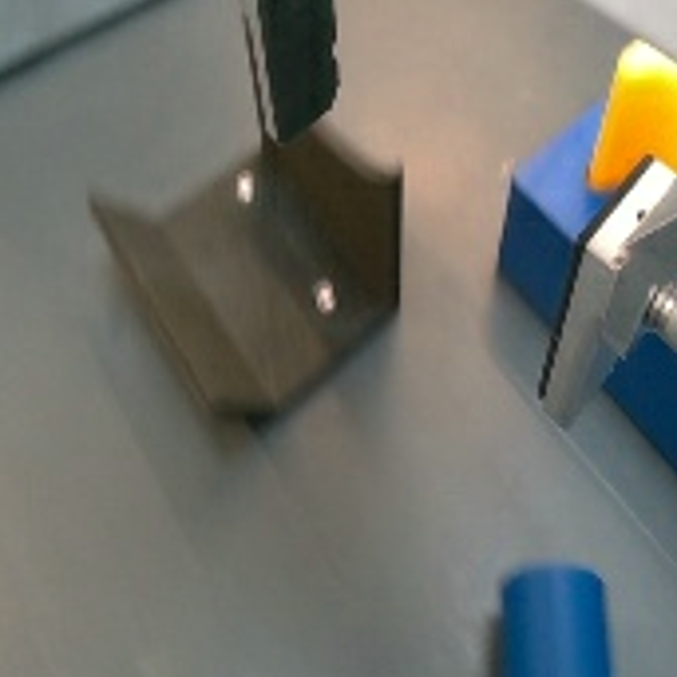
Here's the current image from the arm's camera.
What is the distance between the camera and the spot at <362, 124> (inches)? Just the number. 15.3
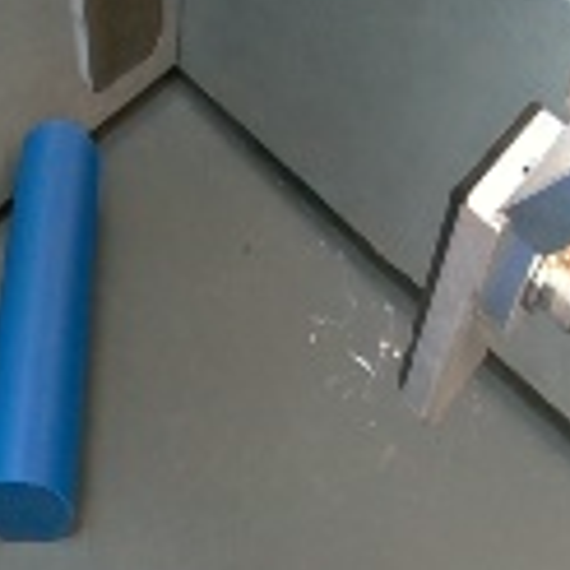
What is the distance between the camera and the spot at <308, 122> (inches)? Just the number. 15.4
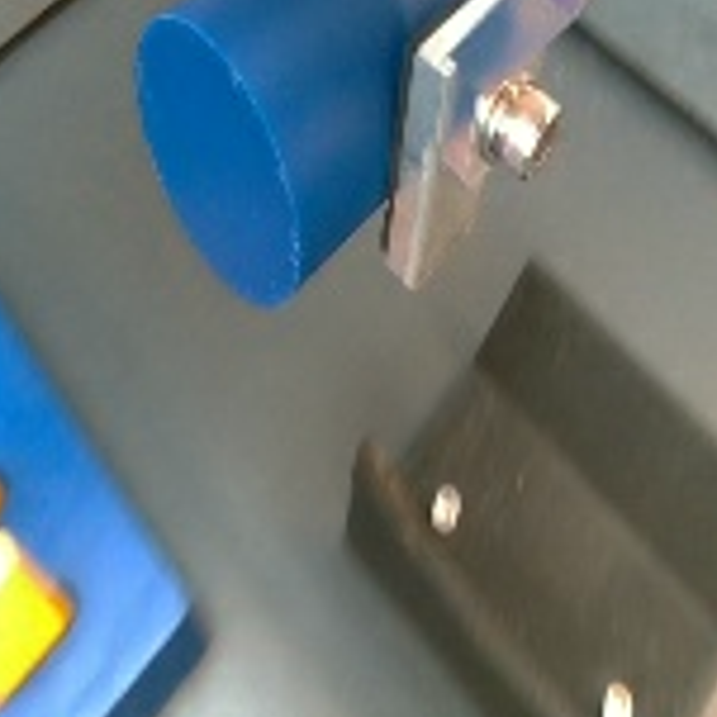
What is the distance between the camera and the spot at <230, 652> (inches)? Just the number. 10.7
